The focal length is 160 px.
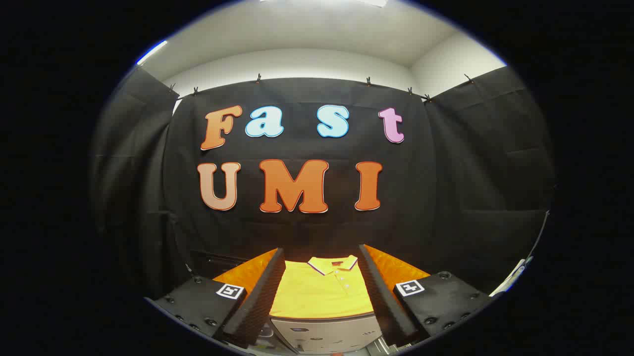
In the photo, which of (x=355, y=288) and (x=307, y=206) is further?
(x=307, y=206)

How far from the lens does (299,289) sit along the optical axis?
325 mm

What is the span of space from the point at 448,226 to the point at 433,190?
346 mm

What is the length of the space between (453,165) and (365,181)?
2.298ft

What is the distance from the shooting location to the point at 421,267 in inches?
35.89

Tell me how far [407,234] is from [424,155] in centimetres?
65.6

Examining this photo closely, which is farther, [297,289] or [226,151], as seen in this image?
[226,151]

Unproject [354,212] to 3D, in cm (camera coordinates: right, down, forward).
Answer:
(19.2, 21.8, 90.7)

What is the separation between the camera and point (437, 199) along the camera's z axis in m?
0.942

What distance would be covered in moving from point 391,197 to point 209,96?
62.65 inches

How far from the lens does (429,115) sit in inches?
39.28

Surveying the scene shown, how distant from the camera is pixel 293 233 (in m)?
0.872

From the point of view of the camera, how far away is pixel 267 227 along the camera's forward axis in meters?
0.857

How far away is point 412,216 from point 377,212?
0.907 ft

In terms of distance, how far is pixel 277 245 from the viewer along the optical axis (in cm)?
86.1

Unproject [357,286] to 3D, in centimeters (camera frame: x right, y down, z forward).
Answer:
(9.7, 33.1, 33.1)

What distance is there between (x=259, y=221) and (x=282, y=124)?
2.225 ft

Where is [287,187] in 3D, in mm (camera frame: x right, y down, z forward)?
(-191, 45, 869)

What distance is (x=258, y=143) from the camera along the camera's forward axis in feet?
2.854

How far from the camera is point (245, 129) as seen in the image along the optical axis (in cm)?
86.7
